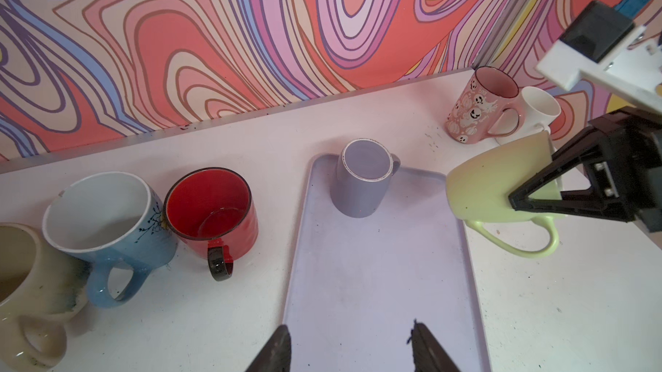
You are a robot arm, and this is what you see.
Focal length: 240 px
What left-right shift would put the TCP in line with the tilted yellow-green mug @ [488, 190]? Answer in a sentence.
=> I'd say 14.6 cm to the right.
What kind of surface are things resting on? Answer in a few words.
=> A white tabletop
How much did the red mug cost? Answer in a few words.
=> Can't tell from the photo.
What's the remaining forward stroke to the tray @ [378, 288]? Tell me briefly.
=> 19.5 cm more.
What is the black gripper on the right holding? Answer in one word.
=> Mug
